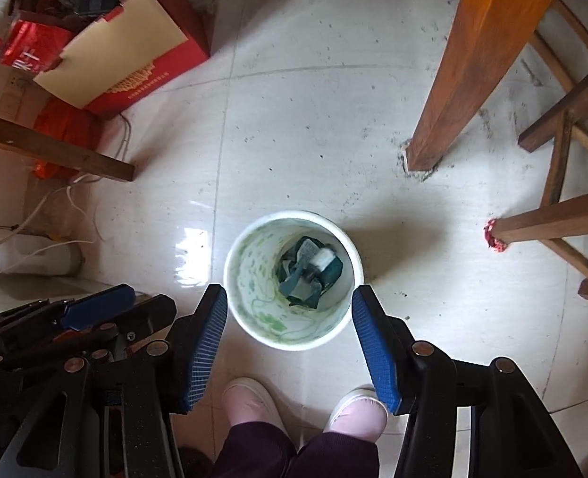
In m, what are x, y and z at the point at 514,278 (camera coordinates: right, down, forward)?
(0.433, 0.085, 0.449)

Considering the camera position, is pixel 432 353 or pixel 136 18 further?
pixel 136 18

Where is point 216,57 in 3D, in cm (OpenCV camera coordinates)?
(-19.2, -45.1, 60.9)

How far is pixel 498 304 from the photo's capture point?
17.96 inches

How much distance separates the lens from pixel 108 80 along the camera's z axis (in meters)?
0.527

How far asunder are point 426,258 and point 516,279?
8.13 inches

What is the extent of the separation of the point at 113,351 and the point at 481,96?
32.2cm

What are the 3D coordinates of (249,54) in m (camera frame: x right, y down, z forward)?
(-0.105, -0.439, 0.588)

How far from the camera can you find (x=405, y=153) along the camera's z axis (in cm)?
50.6

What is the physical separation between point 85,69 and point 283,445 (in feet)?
2.974

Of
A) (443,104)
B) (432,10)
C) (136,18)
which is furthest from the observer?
(432,10)

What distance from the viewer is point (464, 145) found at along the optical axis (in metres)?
0.478

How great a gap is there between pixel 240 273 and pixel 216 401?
0.381m

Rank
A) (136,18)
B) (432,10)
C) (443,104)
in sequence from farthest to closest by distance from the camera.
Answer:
(432,10), (136,18), (443,104)

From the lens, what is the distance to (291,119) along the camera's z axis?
22.02 inches

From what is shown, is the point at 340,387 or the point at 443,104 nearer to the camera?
the point at 443,104

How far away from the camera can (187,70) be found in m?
0.621

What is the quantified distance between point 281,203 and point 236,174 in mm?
116

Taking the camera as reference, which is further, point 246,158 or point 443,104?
point 246,158

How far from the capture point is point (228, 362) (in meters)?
0.575

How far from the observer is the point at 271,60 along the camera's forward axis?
57.5cm

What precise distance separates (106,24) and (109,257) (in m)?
0.571

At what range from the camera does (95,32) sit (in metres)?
0.372
